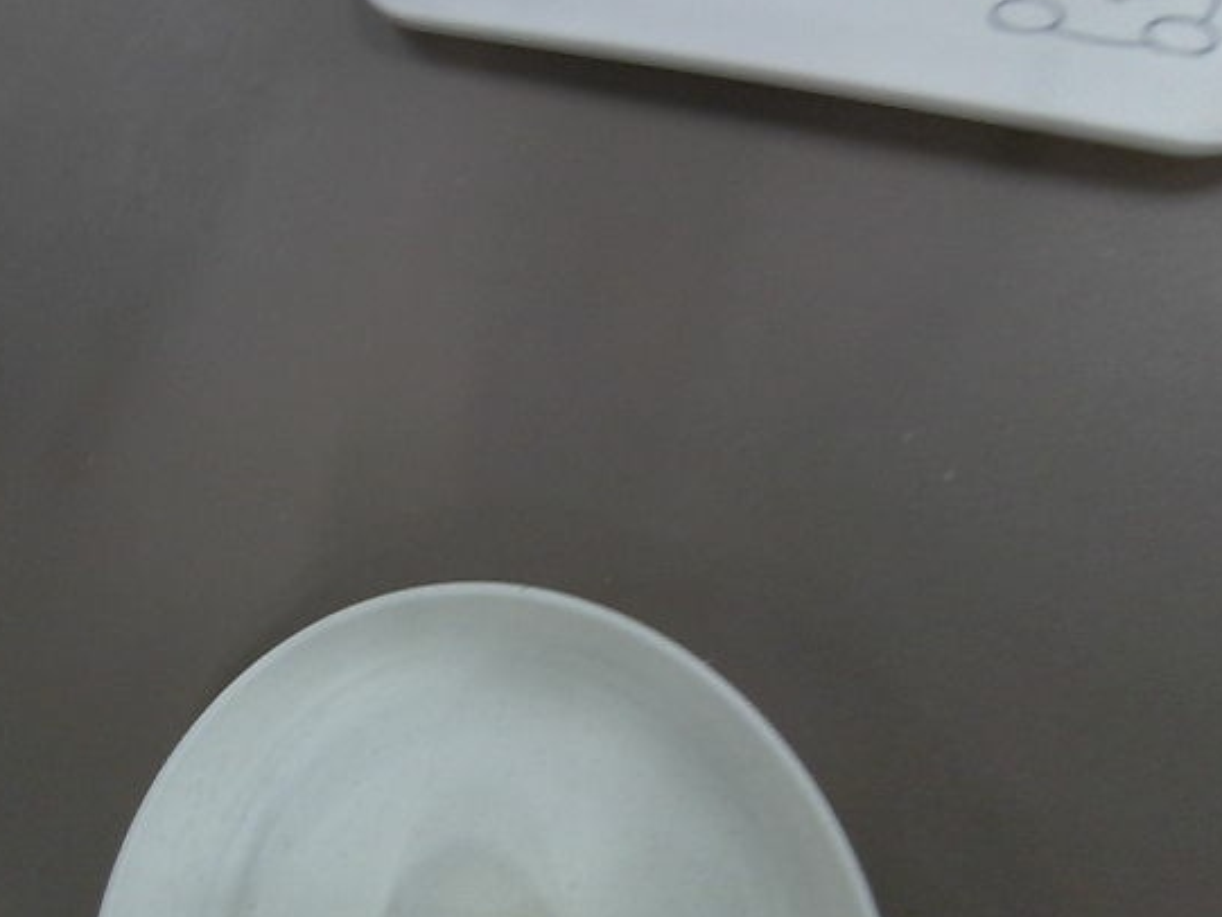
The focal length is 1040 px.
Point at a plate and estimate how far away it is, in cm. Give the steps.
Location: (452, 757)
Edge pixels: (168, 762), (796, 762)
Size in the image = 796 - 168 = 628 px
Physical size ~ 16.5 cm
Distance from the camera = focal length * physical size / size in the image = 1040 * 16.5 / 628 = 27.3 cm
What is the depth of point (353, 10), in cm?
39.4
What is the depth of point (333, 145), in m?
0.375
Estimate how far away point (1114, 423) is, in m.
0.270
